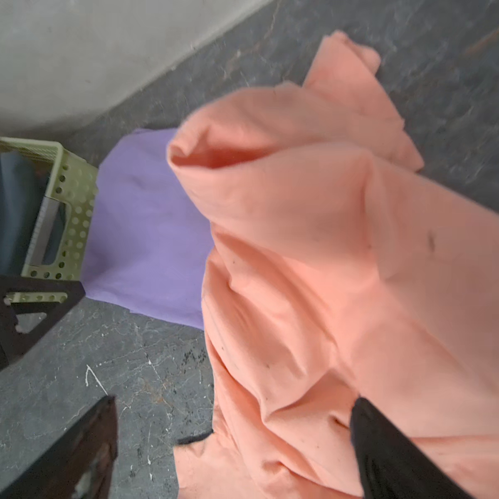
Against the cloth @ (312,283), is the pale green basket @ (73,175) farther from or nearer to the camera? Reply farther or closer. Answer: farther
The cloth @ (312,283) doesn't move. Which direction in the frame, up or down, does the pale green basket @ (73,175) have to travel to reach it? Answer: down
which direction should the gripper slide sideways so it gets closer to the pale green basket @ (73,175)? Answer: left
